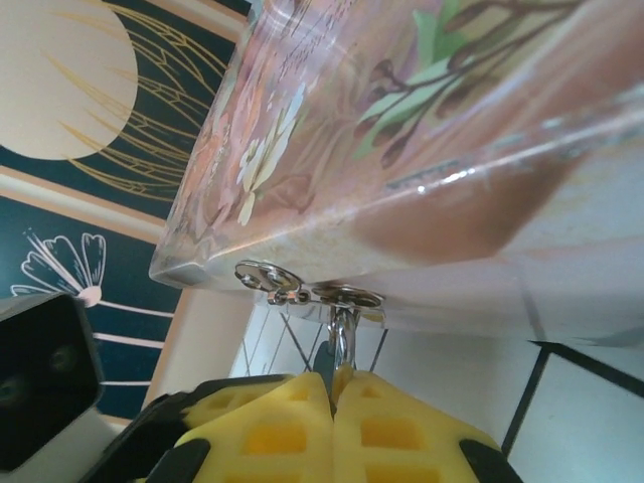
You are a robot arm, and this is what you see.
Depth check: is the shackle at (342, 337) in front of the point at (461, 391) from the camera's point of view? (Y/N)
Y.
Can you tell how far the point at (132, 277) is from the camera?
648 mm.
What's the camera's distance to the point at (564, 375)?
119 mm.
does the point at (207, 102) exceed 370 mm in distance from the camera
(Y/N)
Y.
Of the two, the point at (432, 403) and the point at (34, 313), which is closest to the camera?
The point at (34, 313).
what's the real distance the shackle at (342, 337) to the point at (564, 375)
75 mm.
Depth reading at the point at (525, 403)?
128 mm.
